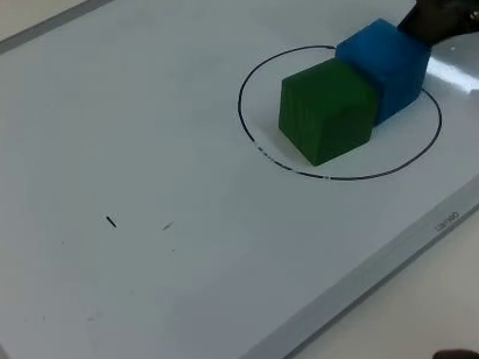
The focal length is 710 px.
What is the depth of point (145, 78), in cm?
60.4
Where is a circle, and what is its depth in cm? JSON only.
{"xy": [364, 176], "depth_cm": 51.9}
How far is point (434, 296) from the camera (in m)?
0.454
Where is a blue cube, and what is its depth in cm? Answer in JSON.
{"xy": [391, 58], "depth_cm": 52.1}
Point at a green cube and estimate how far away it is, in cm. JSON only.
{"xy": [328, 103], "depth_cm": 49.7}
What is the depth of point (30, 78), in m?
0.613
